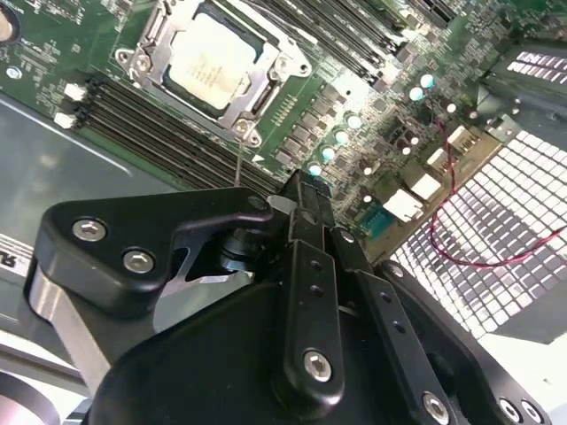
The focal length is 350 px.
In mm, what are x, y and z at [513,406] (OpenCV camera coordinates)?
(54, 46, 81)

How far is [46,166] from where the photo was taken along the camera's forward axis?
23.9cm

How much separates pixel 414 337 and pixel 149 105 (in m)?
0.21

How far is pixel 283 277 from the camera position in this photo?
92 millimetres

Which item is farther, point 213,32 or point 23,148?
point 23,148

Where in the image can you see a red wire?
[475, 264]

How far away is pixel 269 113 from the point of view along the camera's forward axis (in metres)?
0.23

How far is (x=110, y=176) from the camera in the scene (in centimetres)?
24.0

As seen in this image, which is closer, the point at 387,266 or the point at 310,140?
the point at 387,266

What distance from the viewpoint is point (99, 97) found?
220mm

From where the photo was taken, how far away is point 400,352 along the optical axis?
0.249 ft

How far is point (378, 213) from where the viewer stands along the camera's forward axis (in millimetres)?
265

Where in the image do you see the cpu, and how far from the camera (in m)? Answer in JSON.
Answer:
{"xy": [211, 66], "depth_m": 0.209}

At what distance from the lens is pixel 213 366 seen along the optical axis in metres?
0.06

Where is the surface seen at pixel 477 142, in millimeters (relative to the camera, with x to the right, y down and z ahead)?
(126, -44, 224)

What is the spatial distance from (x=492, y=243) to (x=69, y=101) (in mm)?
253

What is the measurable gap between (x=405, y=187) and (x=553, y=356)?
132mm

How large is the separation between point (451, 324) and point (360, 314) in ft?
0.10

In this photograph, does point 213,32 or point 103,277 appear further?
point 213,32
